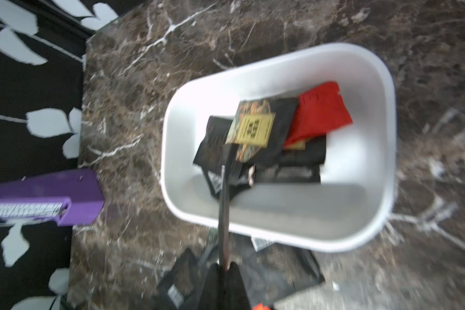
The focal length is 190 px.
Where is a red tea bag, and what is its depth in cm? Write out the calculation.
Pixel: (322, 114)
Endpoints: (302, 93), (319, 135)
Size in pixels = sqrt((319 - 302)**2 + (135 - 93)**2) = 45 px
Actual size ~ 4.8 cm
Distance = focal length * actual size / size in pixels = 190 * 4.8 / 45 = 20.3 cm
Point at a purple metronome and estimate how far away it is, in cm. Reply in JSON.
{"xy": [61, 196], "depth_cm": 39.7}
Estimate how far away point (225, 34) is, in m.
0.295
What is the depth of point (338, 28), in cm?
21.5
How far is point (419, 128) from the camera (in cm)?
17.7
